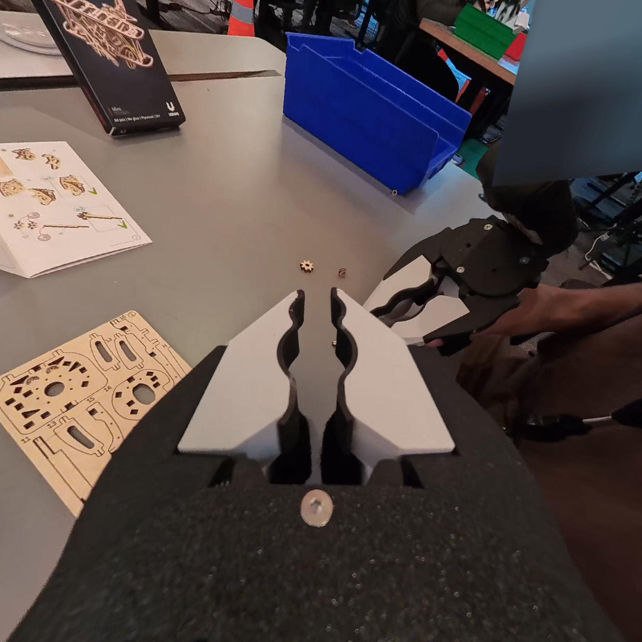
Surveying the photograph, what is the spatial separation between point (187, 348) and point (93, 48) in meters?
0.333

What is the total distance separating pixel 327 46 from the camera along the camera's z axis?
48.1 cm

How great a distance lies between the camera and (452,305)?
0.707 ft

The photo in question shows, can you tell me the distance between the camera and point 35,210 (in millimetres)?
229

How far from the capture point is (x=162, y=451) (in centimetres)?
6.3

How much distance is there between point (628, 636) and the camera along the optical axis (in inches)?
5.62

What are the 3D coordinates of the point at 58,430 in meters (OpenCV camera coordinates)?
(-0.153, 0.064, 0.157)

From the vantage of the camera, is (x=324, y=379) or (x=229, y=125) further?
(x=229, y=125)

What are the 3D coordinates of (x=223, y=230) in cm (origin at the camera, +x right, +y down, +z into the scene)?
(-10.5, -9.7, 28.9)

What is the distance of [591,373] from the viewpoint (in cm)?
24.8

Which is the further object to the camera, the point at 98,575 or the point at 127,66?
the point at 127,66

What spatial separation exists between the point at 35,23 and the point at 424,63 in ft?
7.050

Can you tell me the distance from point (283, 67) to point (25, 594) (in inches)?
34.41

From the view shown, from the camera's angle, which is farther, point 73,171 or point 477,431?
point 73,171

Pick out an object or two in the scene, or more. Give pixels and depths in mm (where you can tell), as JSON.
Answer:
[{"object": "folded instruction leaflet", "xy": [62, 205], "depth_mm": 240}, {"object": "laser-cut wooden sheet", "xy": [69, 392], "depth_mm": 168}, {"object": "grey table", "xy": [222, 194], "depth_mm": 320}, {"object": "small wooden ring", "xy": [342, 272]}, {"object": "black model box", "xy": [114, 66], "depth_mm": 290}, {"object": "blue bin", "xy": [368, 114], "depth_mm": 406}]

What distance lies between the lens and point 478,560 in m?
0.044

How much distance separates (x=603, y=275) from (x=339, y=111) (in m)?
2.975

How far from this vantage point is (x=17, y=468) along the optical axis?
0.476ft
